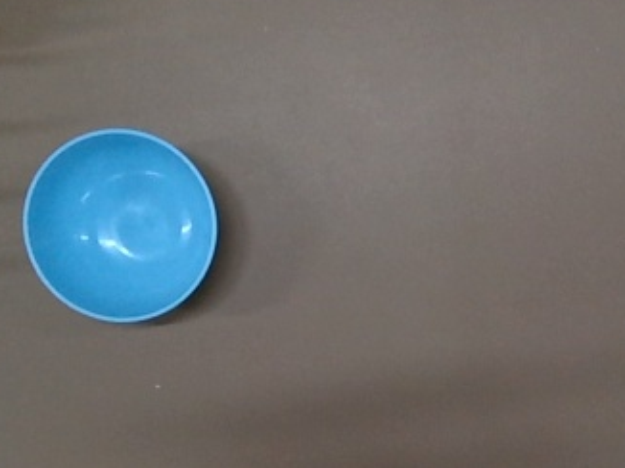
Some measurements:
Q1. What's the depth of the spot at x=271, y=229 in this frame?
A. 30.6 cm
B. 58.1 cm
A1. B. 58.1 cm

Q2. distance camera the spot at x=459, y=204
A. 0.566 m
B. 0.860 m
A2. A. 0.566 m

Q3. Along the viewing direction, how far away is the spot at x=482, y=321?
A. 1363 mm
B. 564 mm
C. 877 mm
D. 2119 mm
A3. B. 564 mm

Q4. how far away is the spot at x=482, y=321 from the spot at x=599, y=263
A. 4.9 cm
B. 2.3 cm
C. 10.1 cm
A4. C. 10.1 cm

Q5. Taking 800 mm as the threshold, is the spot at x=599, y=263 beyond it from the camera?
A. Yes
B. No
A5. B. No

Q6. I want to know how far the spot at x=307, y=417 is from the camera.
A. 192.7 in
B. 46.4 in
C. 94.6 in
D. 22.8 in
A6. D. 22.8 in

